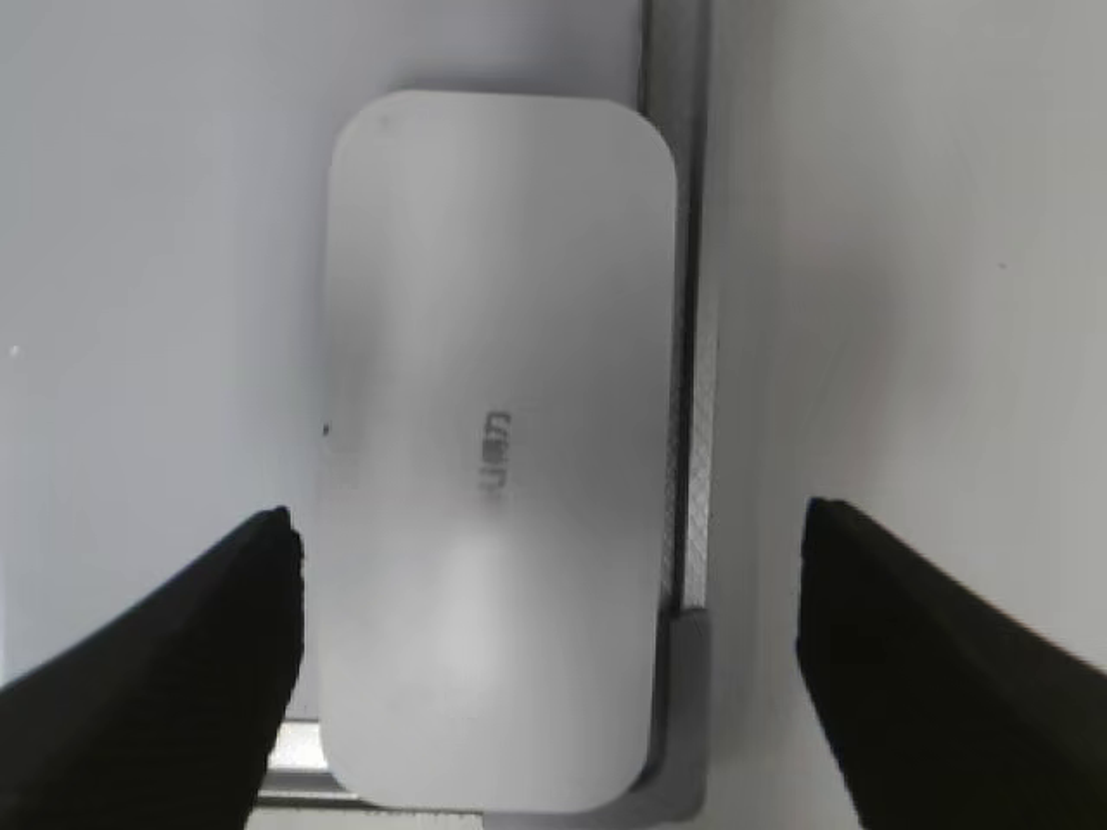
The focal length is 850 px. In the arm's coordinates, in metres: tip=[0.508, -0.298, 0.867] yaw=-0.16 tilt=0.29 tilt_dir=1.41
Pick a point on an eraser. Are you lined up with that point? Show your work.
Eraser: at (493, 450)
Going straight down, the gripper lands at: (545, 501)
Error right in the picture ≈ -0.010 m
Error up in the picture ≈ 0.010 m
Picture right, in the arm's axes = (cos(yaw), sin(yaw)) = (cos(-0.16), sin(-0.16)) = (0.987, -0.159)
Picture up, in the arm's axes = (-sin(yaw), cos(yaw)) = (0.159, 0.987)
Move = error right · picture right + error up · picture up = -0.010 · (0.987, -0.159) + 0.010 · (0.159, 0.987) = (-0.008, 0.011) m
Target = tip + move = (0.508, -0.298) + (-0.008, 0.011) = (0.500, -0.287) m
Distance to move = √((-0.008)² + 0.011²) = 0.014 m
Lined up (within 0.02 m)? 0.014 < 0.02, so yes
